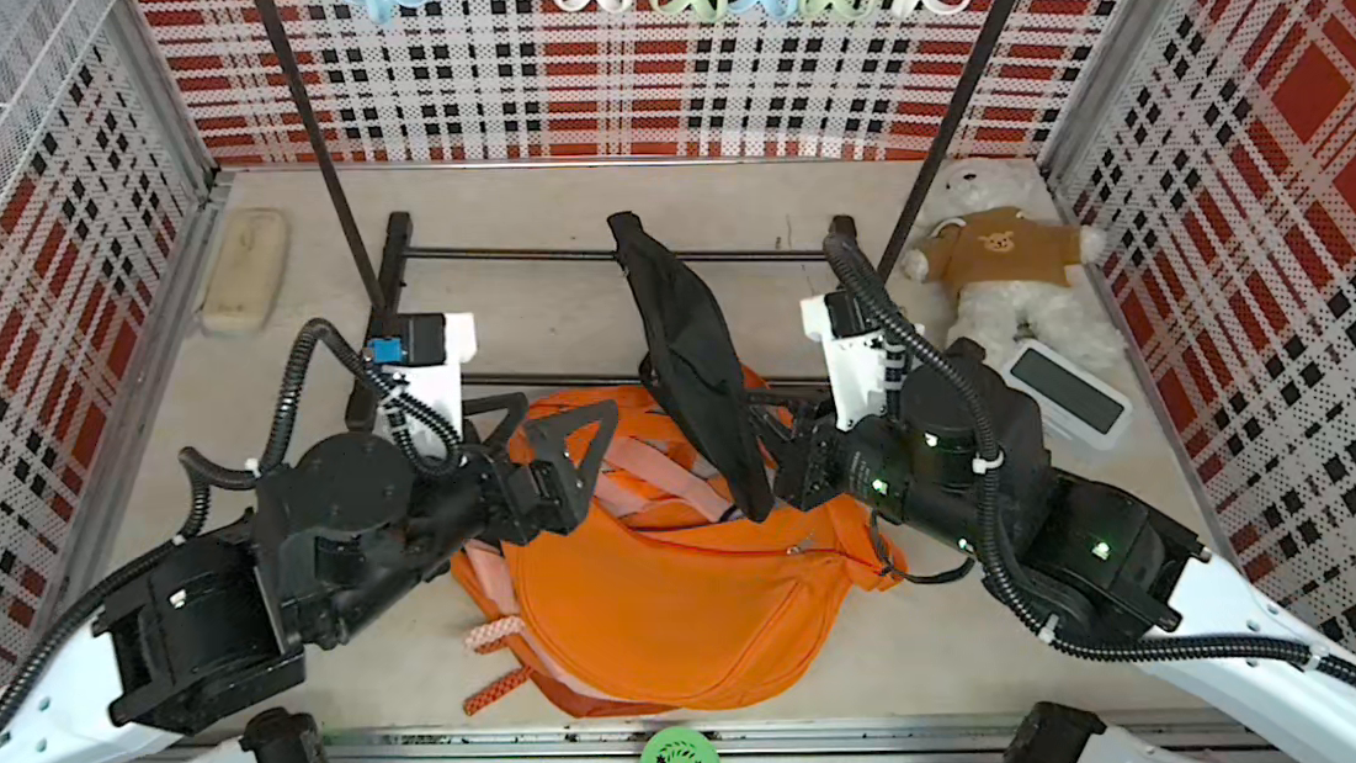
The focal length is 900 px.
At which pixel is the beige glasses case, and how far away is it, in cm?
(253, 245), 110.0 cm
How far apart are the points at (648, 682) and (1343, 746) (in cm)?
43.3
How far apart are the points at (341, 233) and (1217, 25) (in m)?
0.961
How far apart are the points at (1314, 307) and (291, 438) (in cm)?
90.9
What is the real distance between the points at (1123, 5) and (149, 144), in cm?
121.5
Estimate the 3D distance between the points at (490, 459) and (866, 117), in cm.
90.0
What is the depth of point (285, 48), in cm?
77.2
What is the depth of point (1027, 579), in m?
0.493
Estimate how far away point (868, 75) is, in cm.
118.7
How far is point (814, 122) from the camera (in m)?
1.261
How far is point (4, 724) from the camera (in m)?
0.427
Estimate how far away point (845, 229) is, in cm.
114.8
